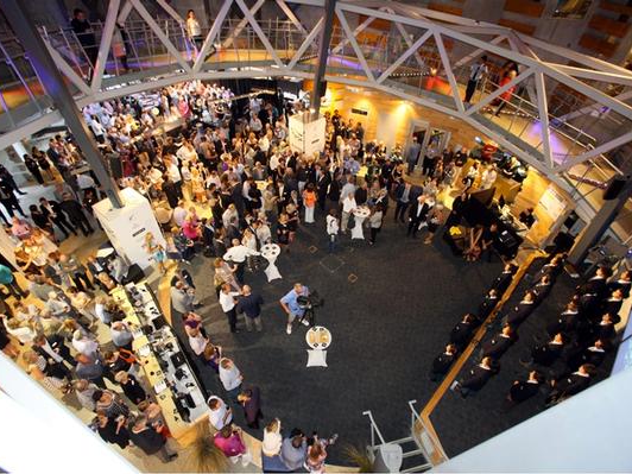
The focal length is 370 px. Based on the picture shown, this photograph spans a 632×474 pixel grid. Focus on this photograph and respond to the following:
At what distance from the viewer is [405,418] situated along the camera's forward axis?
7479 millimetres

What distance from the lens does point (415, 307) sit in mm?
9486

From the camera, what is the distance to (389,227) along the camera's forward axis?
465 inches

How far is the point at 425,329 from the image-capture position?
8.99 m

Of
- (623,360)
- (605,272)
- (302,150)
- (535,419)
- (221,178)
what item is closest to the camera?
(535,419)

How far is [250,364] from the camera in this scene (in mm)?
8210

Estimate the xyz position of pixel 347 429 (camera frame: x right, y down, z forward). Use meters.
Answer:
(0.62, 3.80, 7.26)

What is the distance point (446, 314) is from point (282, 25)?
14.3m

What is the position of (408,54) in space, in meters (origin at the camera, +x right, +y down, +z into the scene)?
(2.49, -4.96, 10.02)

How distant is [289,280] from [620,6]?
1239cm

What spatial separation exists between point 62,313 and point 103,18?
11276 mm

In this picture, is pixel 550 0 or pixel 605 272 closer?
pixel 605 272

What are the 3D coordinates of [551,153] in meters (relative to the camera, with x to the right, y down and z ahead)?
(5.78, -2.04, 9.17)

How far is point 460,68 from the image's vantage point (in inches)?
503

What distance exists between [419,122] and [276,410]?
1140 cm

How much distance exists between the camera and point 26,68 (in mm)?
7583

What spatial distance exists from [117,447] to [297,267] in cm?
572

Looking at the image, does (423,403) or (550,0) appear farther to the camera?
(550,0)

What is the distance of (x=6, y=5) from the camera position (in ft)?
19.9

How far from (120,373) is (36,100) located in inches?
234

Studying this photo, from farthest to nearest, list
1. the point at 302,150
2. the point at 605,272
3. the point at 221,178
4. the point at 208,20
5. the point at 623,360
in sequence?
the point at 208,20
the point at 302,150
the point at 221,178
the point at 605,272
the point at 623,360

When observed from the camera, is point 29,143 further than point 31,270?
Yes

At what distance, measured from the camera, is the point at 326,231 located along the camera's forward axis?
37.9 ft
